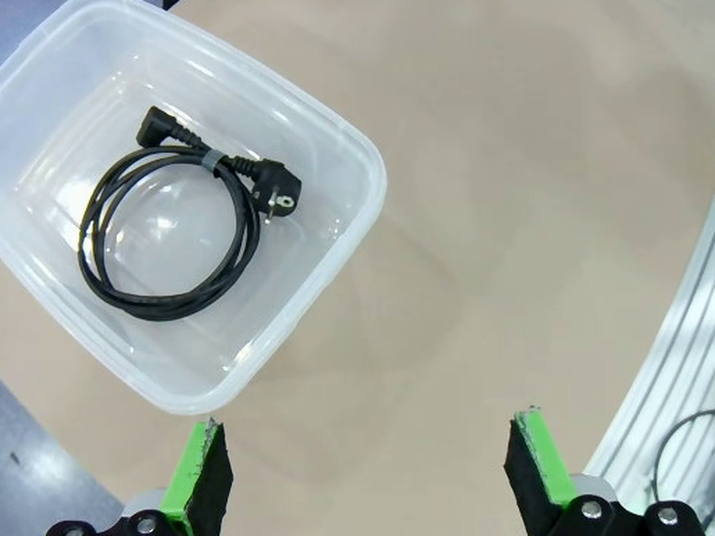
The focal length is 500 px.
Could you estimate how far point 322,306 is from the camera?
400mm

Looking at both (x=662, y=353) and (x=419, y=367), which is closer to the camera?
(x=419, y=367)

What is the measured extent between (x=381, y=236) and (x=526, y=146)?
0.560ft

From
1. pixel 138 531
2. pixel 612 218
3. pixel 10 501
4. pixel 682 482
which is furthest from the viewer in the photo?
pixel 10 501

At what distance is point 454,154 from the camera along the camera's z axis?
44.4 cm

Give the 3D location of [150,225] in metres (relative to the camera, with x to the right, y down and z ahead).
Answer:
(-0.173, -0.037, 0.398)

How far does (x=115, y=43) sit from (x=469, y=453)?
1.534 ft

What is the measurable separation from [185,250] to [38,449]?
119.4cm

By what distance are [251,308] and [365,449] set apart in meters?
0.14

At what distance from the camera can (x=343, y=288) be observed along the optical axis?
405 mm

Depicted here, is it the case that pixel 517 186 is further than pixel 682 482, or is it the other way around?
pixel 682 482

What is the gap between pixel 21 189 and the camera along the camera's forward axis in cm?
39.3

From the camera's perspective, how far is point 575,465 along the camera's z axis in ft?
1.24

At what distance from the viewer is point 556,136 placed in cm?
45.8

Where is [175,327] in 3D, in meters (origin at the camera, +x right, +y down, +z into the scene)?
(-0.143, 0.045, 0.375)

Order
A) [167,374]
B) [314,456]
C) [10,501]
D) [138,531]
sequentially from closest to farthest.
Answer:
[138,531]
[167,374]
[314,456]
[10,501]

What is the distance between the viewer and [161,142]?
397 millimetres

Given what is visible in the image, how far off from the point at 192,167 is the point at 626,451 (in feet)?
1.88

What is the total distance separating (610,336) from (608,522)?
36.8 centimetres

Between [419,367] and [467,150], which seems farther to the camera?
[467,150]

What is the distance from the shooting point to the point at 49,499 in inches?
44.14

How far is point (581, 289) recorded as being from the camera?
1.371 feet

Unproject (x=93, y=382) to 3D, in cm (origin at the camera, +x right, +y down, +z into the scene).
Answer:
(-22.0, 9.2, 37.1)
